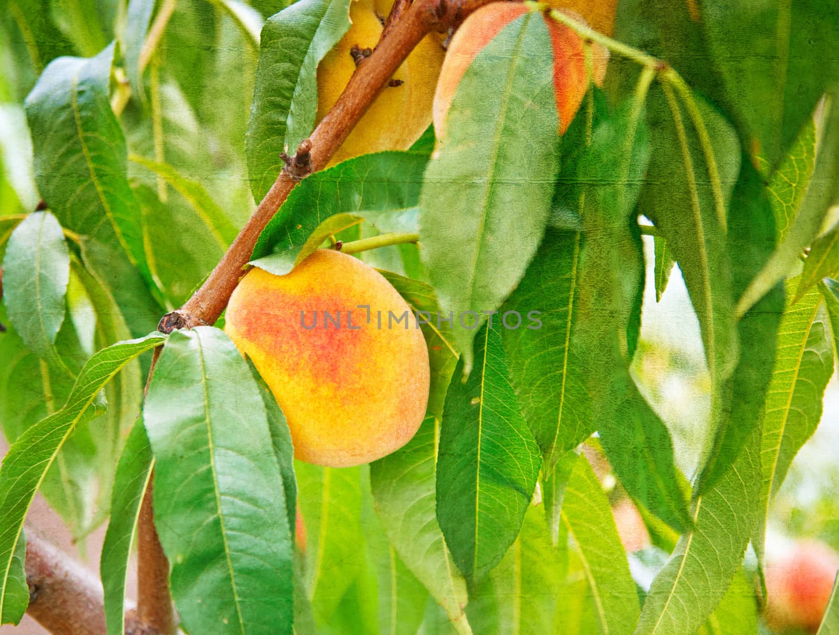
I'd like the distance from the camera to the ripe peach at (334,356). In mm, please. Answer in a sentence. The camera sees the ripe peach at (334,356) at a depth of 305 millimetres.
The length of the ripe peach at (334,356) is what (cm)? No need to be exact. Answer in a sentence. Measured along its longest side, the ripe peach at (334,356) is about 6 centimetres.
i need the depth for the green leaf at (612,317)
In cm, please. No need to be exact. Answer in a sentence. Relative to the camera, the green leaf at (612,317) sits at a depth of 33 centimetres.
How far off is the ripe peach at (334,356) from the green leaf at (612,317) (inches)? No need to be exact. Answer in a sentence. The actual distance between the green leaf at (612,317) and the ripe peach at (334,356) is close to 3 inches.
